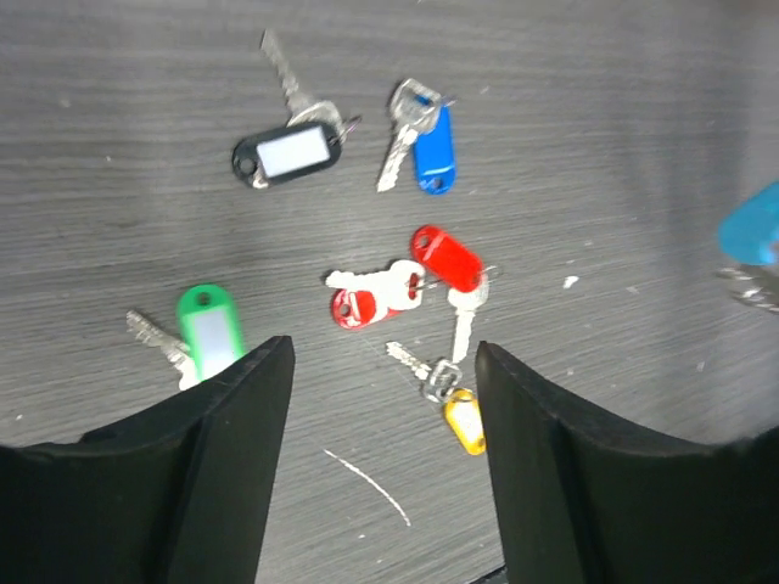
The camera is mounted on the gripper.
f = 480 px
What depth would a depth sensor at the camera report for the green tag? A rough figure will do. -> Roughly 8 inches.
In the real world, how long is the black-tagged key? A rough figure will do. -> Somewhere around 2 inches.
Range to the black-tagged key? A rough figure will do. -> That's 8 inches.
